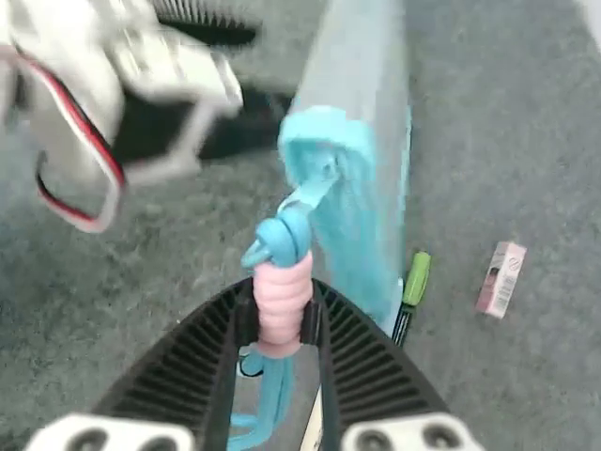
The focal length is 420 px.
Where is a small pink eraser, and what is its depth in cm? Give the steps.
Pixel: (498, 278)
Edge pixels: (489, 314), (513, 242)
Apparent size = √((513 − 489)² + (314 − 242)²) = 76 px
True size ≈ 6.4 cm
Distance = focal length × true size ÷ apparent size = 420 × 6.4 ÷ 76 = 35.4 cm
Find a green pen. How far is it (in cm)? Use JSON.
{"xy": [413, 278], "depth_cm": 32.5}
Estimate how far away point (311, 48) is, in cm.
33.4
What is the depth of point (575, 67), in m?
0.40
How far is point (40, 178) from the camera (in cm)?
27.4
